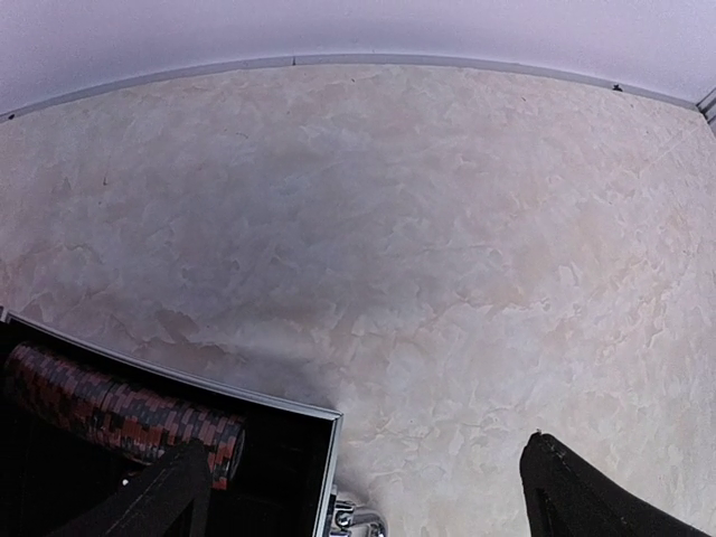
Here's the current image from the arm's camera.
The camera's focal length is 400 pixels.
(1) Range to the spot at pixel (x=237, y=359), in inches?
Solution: 8.4 in
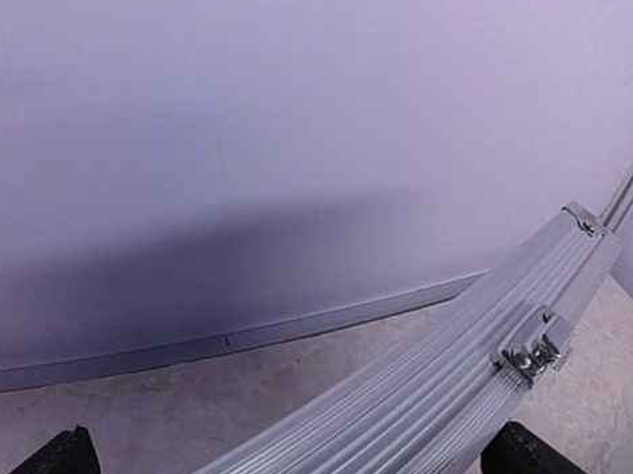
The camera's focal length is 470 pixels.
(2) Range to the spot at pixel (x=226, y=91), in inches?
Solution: 10.1 in
